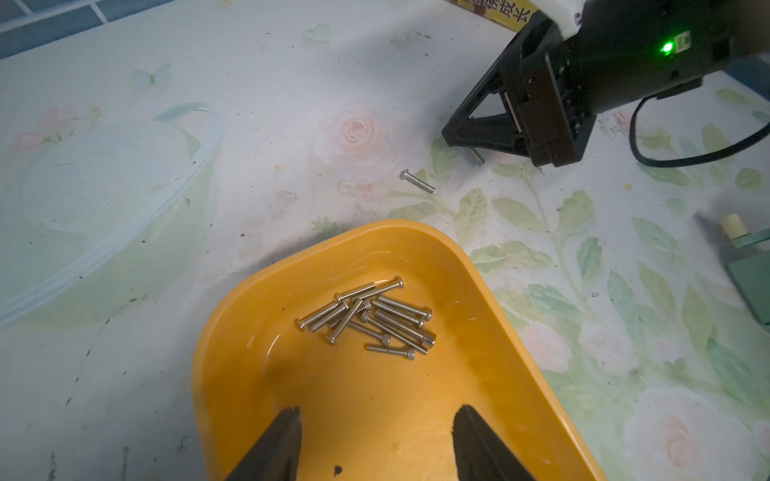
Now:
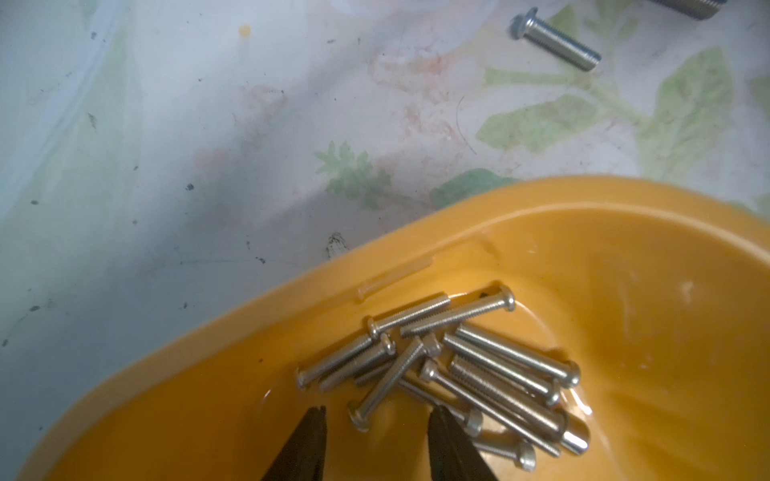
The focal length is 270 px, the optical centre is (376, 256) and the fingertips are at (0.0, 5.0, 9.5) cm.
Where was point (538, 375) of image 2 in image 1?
[414, 316]
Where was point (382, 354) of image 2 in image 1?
[343, 310]
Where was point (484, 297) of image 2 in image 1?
[390, 283]
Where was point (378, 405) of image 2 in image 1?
[340, 335]
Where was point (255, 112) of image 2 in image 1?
[281, 202]
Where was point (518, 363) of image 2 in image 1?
[406, 311]
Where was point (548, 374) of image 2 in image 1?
[418, 315]
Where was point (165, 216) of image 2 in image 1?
[226, 249]
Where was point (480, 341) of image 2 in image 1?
[389, 302]
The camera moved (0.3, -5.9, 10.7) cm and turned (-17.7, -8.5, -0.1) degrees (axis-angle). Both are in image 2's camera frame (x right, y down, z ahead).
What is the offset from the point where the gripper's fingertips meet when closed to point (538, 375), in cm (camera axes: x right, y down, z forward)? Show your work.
In image 1: (414, 316)
Lens distortion: small
With the camera's turn undone = (414, 316) rotated by (17.7, 8.5, 0.1) degrees = (455, 232)
Parallax in y = 232 - 375 = -143 px
Pixels from centre = 232 - 256 = -24 px
Depth = (focal length * move down - pixels from centre * move ahead) / parallax = (270 * (-5.9) - (-24) * 10.7) / (-143) = (-1593 - (-256.8)) / (-143) = -1336.2 / (-143) = 9.3 cm
Right of the camera: about 5.6 cm
Down from the camera: about 3.8 cm
Offset = (right, down, depth) - fingertips = (5.6, 3.8, 9.3) - (0.0, 5.0, 9.5) = (5.6, -1.2, -0.2) cm
Would closing now pinch that exact spot? no
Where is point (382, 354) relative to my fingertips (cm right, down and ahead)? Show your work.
In image 1: (343, 310)
Lens distortion: small
With the camera's turn undone = (343, 310) rotated by (17.7, 8.5, 0.1) degrees = (384, 226)
Parallax in y = 226 - 354 = -128 px
Pixels from centre = 226 - 256 = -30 px
Depth = (focal length * move down - pixels from centre * move ahead) / parallax = (270 * (-5.9) - (-30) * 10.7) / (-128) = (-1593 - (-321)) / (-128) = -1272 / (-128) = 9.9 cm
Right of the camera: about 0.2 cm
Down from the camera: about 3.4 cm
Offset = (right, down, depth) - fingertips = (0.2, 3.4, 9.9) - (0.0, 5.0, 9.5) = (0.2, -1.6, 0.4) cm
Would closing now pinch that exact spot? maybe
